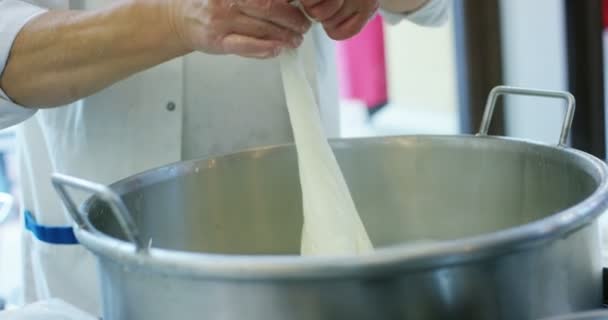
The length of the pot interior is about 0.61 meters.
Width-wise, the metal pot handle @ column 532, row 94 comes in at 0.10 meters.
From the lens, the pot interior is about 1.54 meters away.
